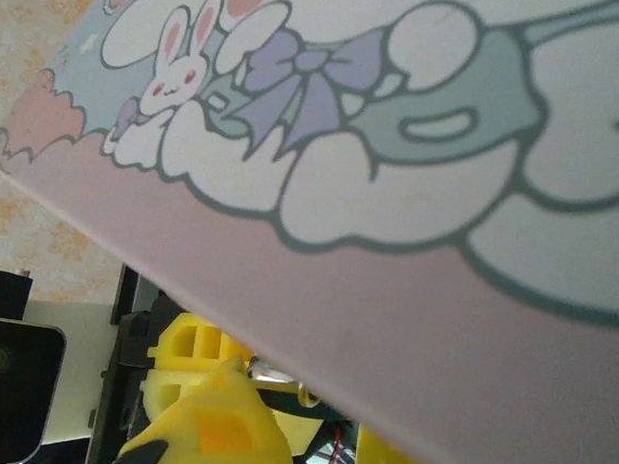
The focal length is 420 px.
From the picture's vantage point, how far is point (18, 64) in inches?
21.18

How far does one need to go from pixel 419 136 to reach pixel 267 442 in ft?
0.186

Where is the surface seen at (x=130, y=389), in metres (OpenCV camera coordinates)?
(-0.063, 0.056, 0.151)

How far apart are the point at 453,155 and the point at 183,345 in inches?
4.57

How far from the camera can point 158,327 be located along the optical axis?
0.152 m

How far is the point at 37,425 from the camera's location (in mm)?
140

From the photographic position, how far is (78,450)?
224 mm

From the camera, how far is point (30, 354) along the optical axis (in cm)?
13.6

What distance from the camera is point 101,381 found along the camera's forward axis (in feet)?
0.521

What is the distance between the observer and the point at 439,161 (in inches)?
2.56

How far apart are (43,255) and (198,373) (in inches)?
22.01

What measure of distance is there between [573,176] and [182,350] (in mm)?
129

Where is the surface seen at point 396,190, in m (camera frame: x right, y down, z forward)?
(0.014, -0.007, 0.067)

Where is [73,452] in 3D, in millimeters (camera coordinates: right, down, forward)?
(-123, 115, 223)

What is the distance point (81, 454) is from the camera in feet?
0.740

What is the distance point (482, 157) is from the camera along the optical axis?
0.202ft
